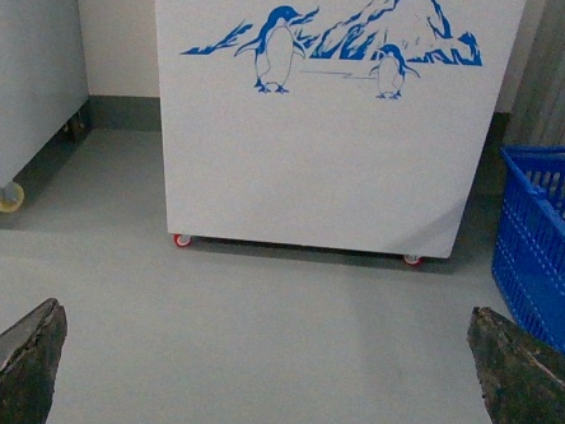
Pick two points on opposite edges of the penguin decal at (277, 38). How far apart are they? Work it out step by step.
Physical span ≈ 11.9 cm
Opposite edges: (254, 84), (293, 10)
Apparent span = √((293 - 254)² + (84 - 10)²) = 84 px
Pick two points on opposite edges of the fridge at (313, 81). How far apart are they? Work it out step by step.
Physical span ≈ 49.8 cm
Opposite edges: (160, 81), (502, 81)
Apparent span = 502 - 160 = 342 px
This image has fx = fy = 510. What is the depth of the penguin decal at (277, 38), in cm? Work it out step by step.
Distance from the camera = focal length × physical span / apparent span = 510 × 11.9 / 84 = 72.2 cm
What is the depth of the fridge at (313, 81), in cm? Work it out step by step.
Distance from the camera = focal length × physical span / apparent span = 510 × 49.8 / 342 = 74.3 cm
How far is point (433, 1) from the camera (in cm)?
67.3
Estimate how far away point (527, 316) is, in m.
0.76
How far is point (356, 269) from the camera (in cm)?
94.1
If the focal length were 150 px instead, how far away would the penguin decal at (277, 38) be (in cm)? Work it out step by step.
Distance from the camera = focal length × physical span / apparent span = 150 × 11.9 / 84 = 21.2 cm
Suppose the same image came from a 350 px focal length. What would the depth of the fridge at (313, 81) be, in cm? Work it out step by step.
Distance from the camera = focal length × physical span / apparent span = 350 × 49.8 / 342 = 51.0 cm
